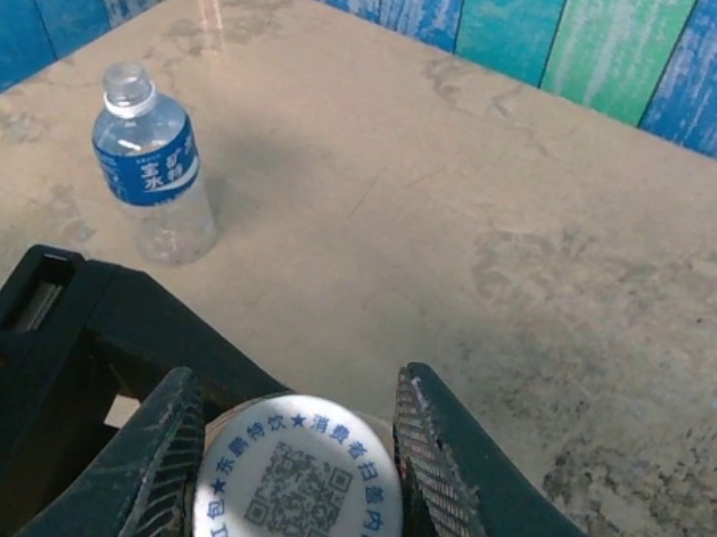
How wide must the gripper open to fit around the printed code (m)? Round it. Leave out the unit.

0.01

